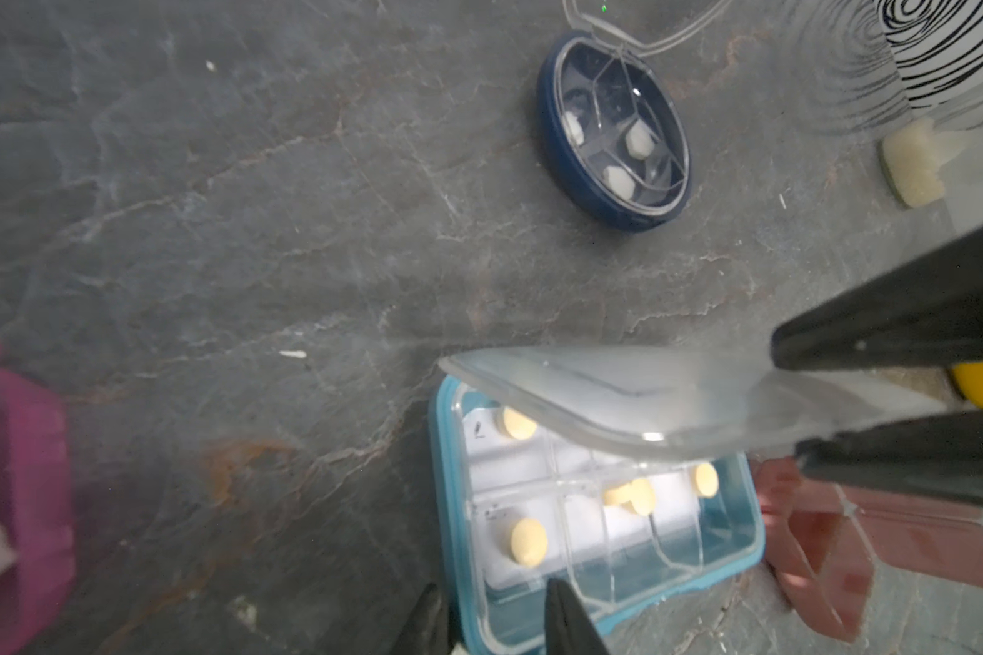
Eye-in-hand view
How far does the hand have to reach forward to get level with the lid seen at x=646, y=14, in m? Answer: 0.202
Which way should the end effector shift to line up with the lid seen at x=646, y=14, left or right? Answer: right
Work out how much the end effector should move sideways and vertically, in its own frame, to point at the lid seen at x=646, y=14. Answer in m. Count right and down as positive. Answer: 0.078, -0.138
